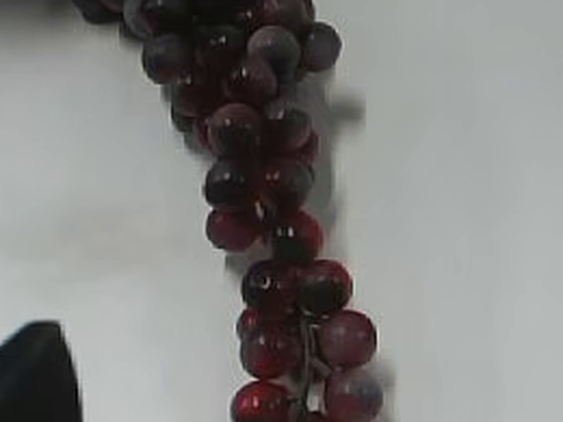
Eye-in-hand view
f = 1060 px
Between the point at <219, 50> and the point at <278, 407>, the one closer to the camera is the point at <278, 407>.
Looking through the camera, the point at <29, 416> is about 10.4 cm away.
Along the camera's viewing axis, the point at <310, 260> is 38.3 cm out.
The camera is separated from the point at <438, 124> by 44.7 cm.
Relative to the camera, the point at <154, 306> sits at a depth of 40.5 cm.
In camera coordinates, the point at <362, 392> has a depth of 35.7 cm.
The vector from the point at <278, 407> to the point at <154, 306> has a length of 7.3 cm.
